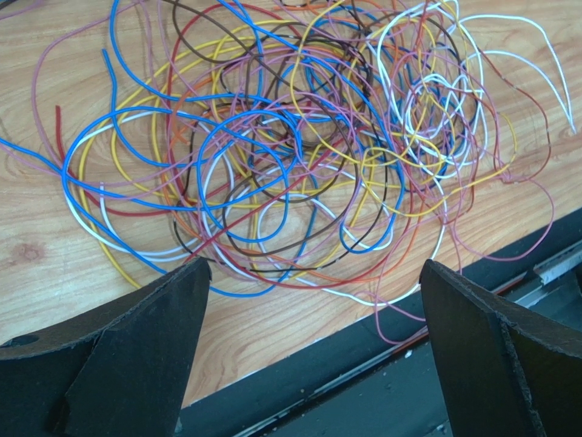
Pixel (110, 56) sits 243 millimeters from the camera.
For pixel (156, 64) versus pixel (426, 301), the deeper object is pixel (156, 64).
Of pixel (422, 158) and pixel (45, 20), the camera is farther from pixel (422, 158).
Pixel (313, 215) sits 276 millimeters from the camera.
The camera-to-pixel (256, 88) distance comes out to 268 millimeters.
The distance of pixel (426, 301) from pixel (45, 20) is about 255 millimeters.
